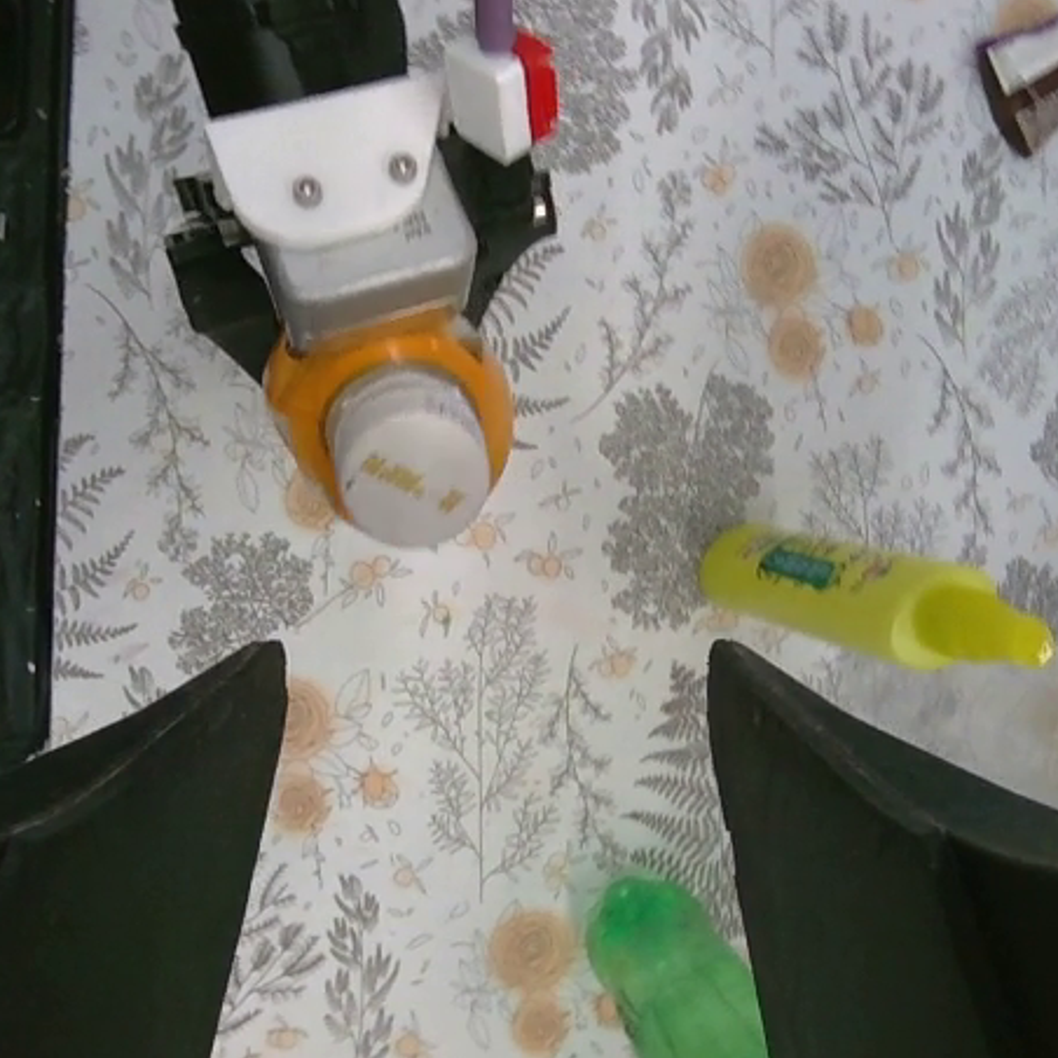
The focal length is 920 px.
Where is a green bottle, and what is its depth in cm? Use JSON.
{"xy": [677, 979], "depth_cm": 38.3}
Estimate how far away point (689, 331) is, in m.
0.453
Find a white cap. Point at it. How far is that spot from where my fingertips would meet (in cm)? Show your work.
Where the fingertips would meet: at (495, 662), depth ≈ 14.9 cm
White cap: at (406, 441), depth ≈ 17.3 cm
Ahead = object depth - fingertip depth = 17.3 - 14.9 = 2.4 cm
Right of the fingertips ≈ -1.7 cm
Down from the fingertips ≈ -3.8 cm
Straight-line distance = sqrt(ahead^2 + right^2 + down^2) = sqrt(2.4^2 + (-1.7)^2 + (-3.8)^2) = 4.8 cm
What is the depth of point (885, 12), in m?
0.455
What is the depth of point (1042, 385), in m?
0.484
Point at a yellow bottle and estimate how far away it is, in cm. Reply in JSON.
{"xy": [921, 614], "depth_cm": 29.9}
